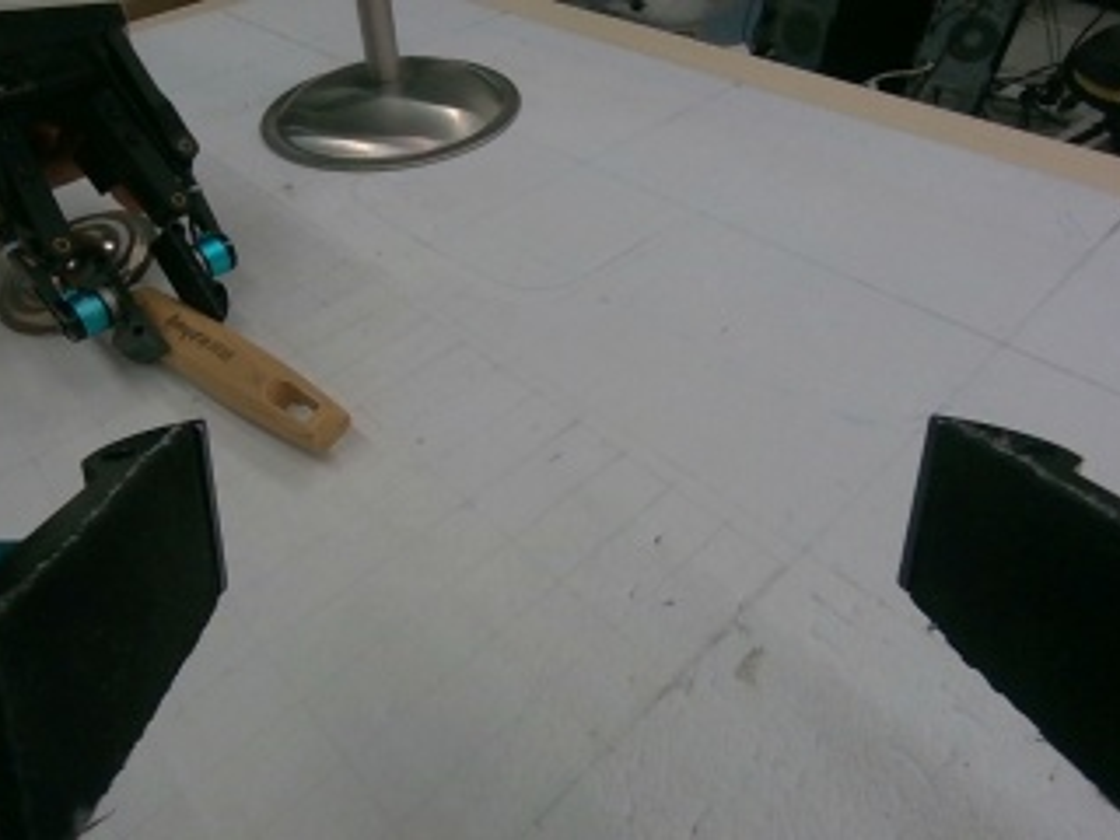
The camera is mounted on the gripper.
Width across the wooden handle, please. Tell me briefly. Something like 2.1 cm.
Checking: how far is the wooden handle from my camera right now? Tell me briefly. It's roughly 26.2 cm from the lens.
